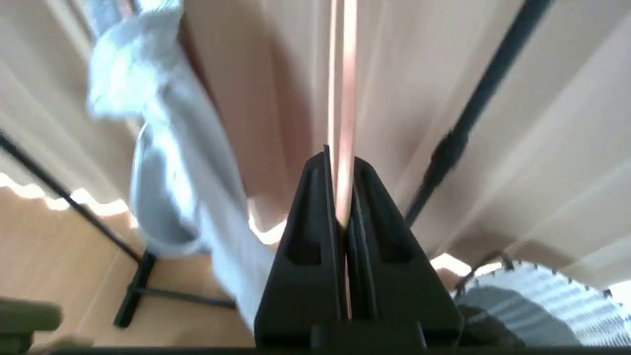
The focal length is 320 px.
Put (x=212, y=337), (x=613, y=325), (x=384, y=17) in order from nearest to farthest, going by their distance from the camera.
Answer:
1. (x=384, y=17)
2. (x=613, y=325)
3. (x=212, y=337)

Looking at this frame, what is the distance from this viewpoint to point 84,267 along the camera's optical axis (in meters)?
1.067

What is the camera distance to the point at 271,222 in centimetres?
114.7

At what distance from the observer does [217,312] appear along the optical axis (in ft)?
3.314

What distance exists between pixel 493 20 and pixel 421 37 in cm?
9.9

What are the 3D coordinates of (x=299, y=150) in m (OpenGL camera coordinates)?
(-0.034, 0.064, -0.773)

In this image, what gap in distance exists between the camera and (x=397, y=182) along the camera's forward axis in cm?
83.5

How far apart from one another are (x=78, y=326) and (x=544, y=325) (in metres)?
1.314

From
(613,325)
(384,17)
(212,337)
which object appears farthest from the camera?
(212,337)

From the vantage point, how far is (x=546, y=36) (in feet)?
1.519

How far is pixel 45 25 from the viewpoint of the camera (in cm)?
46.1

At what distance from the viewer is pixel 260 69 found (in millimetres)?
572

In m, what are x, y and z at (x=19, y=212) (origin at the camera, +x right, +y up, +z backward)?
(-1.072, -0.129, -1.158)

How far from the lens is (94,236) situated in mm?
1127

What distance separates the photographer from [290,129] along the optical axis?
2.335 ft

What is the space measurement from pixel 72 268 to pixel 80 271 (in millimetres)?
30

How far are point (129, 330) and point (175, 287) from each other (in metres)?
0.174

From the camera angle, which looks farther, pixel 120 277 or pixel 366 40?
pixel 120 277

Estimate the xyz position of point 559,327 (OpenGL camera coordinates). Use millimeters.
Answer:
(592, -363, -762)

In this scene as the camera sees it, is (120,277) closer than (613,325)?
No

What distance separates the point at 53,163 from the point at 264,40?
0.719m

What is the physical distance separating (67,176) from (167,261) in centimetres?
39.9

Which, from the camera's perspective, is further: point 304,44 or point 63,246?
point 63,246
